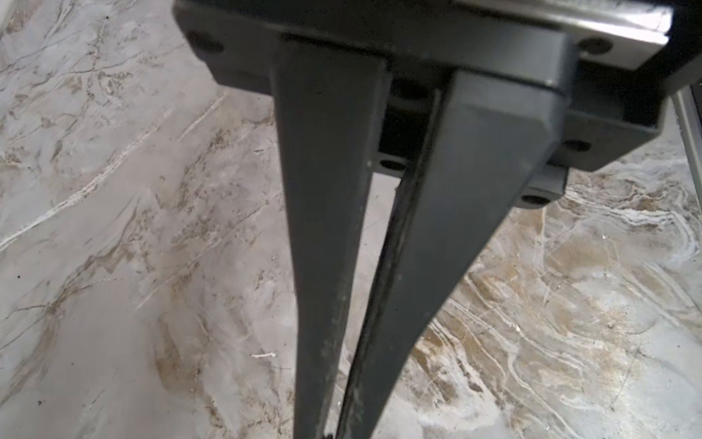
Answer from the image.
For the log: distance between pixel <423, 204> and pixel <83, 132> (centimeters)? Roughly is fine.
about 48 cm

Say how far pixel <307, 110> is from pixel <690, 256>. Measure in centimeters. Roughly is fine.
about 35 cm

What's the camera's distance to pixel <526, 263> (centimeters)? Roughly is fine.
about 34 cm

how about pixel <307, 110>, is it farther than 20 cm from the camera
Write 1 for yes and 0 for no.
0

Pixel <122, 196> or pixel <423, 204>, which one's closer?
pixel <423, 204>

What's the distance from my viewpoint to pixel <690, 256> (centimeters)? Roughly is fine.
about 33 cm

Which is at less depth: pixel <499, 83> or pixel <83, 132>?
pixel <499, 83>

